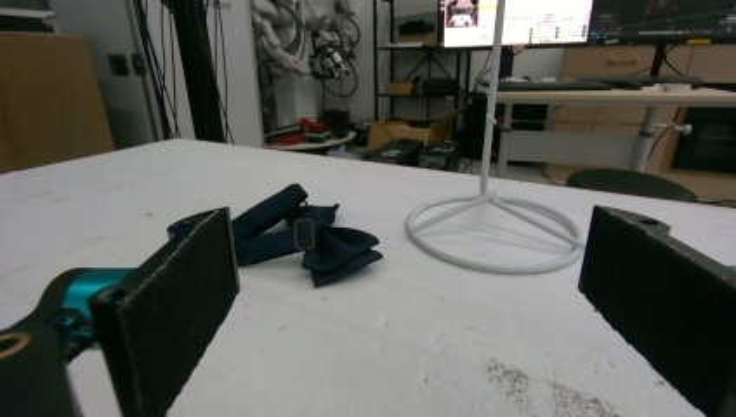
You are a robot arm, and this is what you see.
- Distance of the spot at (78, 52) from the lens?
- Approx. 169 centimetres
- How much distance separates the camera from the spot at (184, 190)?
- Approx. 41 centimetres
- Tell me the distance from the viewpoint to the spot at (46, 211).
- Approx. 36 centimetres
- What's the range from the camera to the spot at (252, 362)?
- Approx. 18 centimetres
